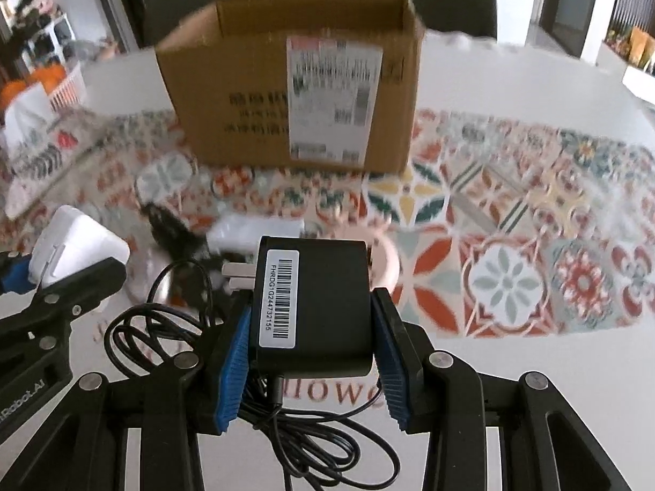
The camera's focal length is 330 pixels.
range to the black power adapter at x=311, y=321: 106 mm
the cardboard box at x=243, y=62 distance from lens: 261 mm
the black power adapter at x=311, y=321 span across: 40 mm
